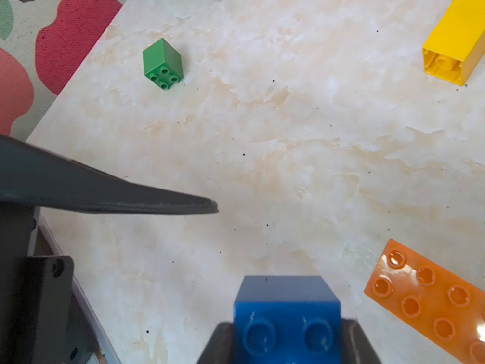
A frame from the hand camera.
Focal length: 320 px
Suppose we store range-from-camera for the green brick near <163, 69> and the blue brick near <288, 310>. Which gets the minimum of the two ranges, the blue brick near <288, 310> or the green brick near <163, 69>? the blue brick
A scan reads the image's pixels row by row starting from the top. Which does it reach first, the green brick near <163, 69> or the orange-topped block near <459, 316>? the green brick
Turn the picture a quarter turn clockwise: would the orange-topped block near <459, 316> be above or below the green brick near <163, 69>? below
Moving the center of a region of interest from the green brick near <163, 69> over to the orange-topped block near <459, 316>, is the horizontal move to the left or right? right
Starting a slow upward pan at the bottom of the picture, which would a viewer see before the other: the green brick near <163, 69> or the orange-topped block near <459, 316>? the orange-topped block
